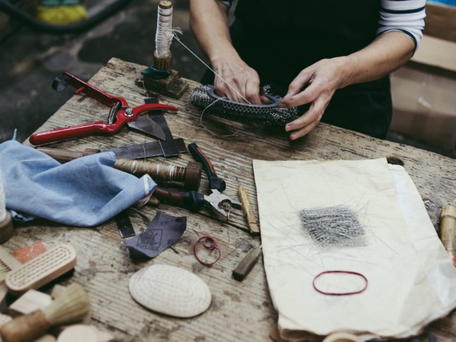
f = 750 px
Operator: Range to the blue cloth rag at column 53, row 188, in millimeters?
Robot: About 1028 mm
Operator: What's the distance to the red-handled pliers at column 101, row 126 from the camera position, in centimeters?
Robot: About 114.9 cm
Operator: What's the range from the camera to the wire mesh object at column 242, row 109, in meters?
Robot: About 1.163 m
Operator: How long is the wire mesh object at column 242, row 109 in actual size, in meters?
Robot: About 0.171 m
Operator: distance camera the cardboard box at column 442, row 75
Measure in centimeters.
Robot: About 194.7 cm
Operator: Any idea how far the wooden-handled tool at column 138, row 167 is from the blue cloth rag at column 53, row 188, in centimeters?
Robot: About 12.3 cm
